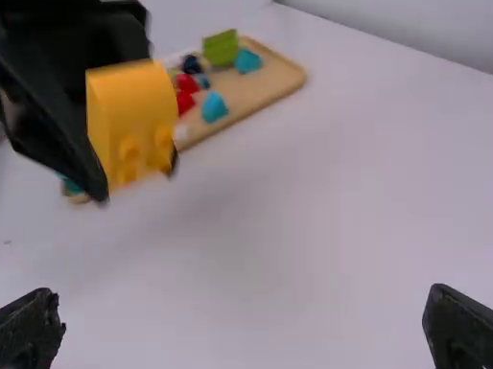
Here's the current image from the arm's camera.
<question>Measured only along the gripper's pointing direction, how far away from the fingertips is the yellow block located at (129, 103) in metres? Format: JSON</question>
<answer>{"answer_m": 0.07}</answer>
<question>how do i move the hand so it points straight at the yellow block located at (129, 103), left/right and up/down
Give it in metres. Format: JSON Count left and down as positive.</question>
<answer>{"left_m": 0.04, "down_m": -0.03}</answer>
